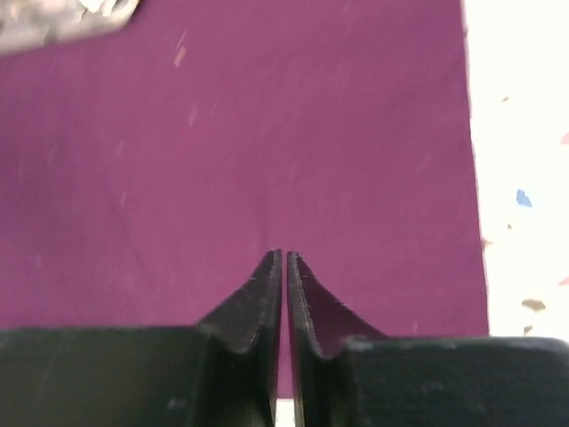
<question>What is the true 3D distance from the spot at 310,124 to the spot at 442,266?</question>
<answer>16.1cm</answer>
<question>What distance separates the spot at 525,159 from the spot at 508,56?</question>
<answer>7.4cm</answer>
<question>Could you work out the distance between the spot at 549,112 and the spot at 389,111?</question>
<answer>10.5cm</answer>
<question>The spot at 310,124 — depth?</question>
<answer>30.3cm</answer>
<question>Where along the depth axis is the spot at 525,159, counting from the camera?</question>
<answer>28.2cm</answer>
